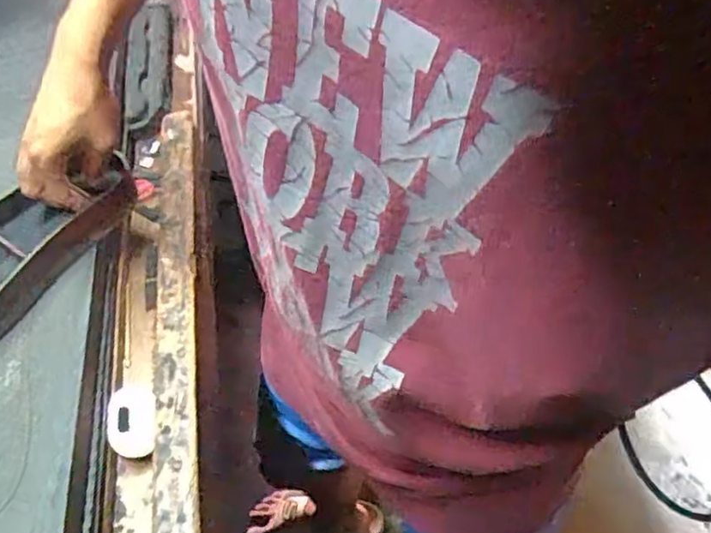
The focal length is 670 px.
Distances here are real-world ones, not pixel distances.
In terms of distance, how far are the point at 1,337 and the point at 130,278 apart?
13.7 centimetres

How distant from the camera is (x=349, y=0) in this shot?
247 mm

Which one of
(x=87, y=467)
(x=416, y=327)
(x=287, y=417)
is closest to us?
(x=416, y=327)

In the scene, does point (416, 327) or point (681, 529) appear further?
point (681, 529)

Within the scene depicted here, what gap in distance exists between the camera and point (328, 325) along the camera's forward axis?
40.0 cm

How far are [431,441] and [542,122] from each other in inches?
10.35

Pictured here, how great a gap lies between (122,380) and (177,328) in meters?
0.073

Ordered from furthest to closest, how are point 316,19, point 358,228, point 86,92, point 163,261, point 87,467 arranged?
point 163,261 > point 86,92 > point 87,467 > point 358,228 > point 316,19

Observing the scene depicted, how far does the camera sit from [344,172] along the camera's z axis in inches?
12.64

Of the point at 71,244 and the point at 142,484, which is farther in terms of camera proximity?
the point at 71,244

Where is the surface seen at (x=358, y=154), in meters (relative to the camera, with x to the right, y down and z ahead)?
(0.001, -0.051, 0.306)

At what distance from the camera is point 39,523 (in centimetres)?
45.6

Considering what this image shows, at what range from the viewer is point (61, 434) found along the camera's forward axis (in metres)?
0.498

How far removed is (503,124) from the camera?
0.789 ft

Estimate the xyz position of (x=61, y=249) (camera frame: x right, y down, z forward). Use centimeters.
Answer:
(-26.8, -1.5, 59.3)

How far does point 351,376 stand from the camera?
41.8 centimetres

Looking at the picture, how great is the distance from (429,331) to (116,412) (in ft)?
1.030

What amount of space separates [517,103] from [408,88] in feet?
0.145

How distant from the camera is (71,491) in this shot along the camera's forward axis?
47.5 cm

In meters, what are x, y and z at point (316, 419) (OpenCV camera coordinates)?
(-0.037, 0.147, 0.639)

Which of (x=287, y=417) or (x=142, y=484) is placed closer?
(x=142, y=484)

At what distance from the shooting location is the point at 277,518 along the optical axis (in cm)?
136.9

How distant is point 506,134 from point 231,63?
0.139 m
